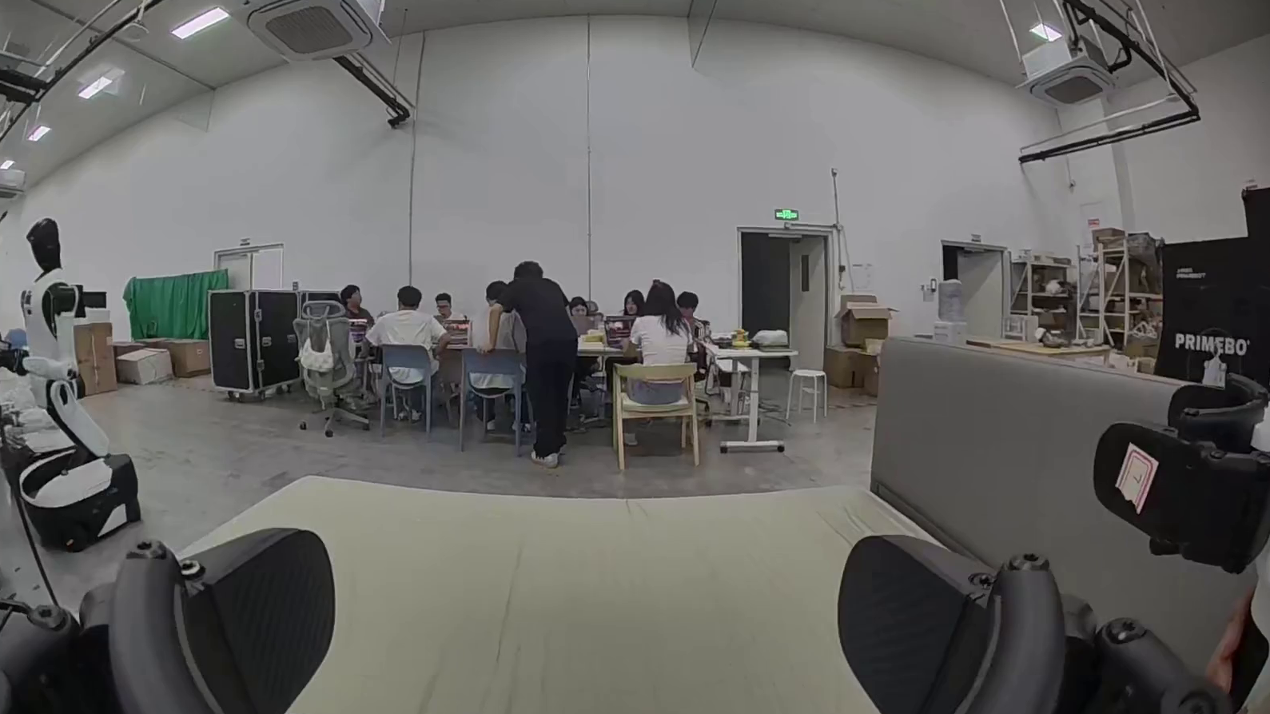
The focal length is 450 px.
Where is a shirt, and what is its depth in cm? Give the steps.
Position in the image: (539, 301)
Edges: (527, 278), (545, 345)
Span in pixels = √((545 − 527)² + (345 − 278)²) = 69 px
Physical span ≈ 48.6 cm
Depth = focal length × physical span / span in pixels = 450 × 48.6 / 69 = 317.0 cm
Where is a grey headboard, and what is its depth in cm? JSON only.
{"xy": [982, 438], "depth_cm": 77.7}
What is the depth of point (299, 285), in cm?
613.1
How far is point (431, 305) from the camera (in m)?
6.127
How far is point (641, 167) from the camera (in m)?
5.991
